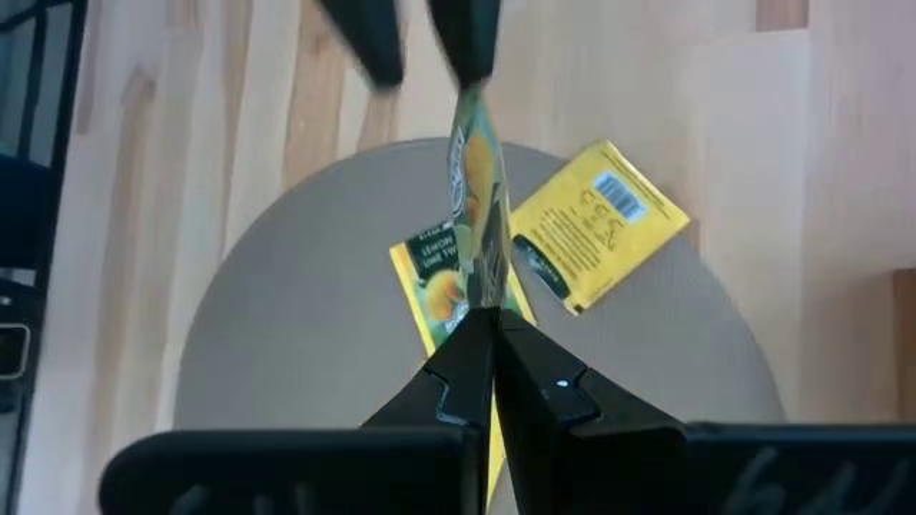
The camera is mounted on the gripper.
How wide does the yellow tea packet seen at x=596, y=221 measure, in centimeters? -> 7 cm
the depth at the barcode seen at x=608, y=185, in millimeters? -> 245 mm
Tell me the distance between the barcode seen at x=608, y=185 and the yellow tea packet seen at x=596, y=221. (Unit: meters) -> 0.02 m
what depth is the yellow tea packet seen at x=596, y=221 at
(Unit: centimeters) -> 24 cm
